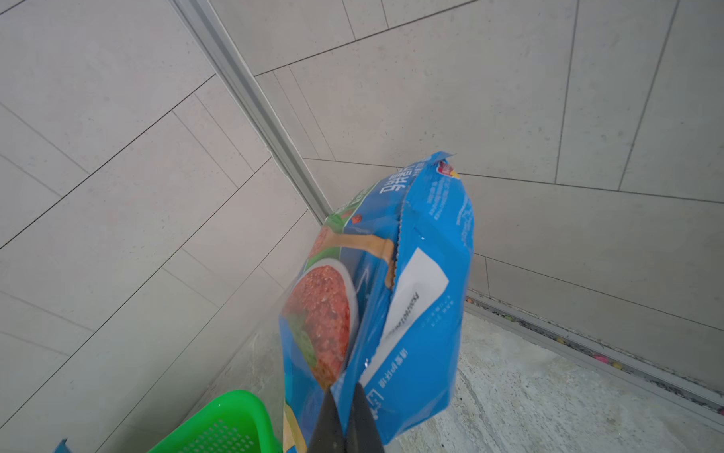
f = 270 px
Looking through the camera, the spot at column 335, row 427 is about 6.5 cm away.
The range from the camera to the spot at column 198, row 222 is 40.2 cm.
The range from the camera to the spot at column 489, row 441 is 27.0 cm.
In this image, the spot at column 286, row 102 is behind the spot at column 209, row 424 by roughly 7.9 cm.
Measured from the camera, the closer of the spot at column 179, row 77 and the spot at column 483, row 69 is the spot at column 483, row 69.
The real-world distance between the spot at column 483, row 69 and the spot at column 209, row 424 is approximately 43.9 cm.
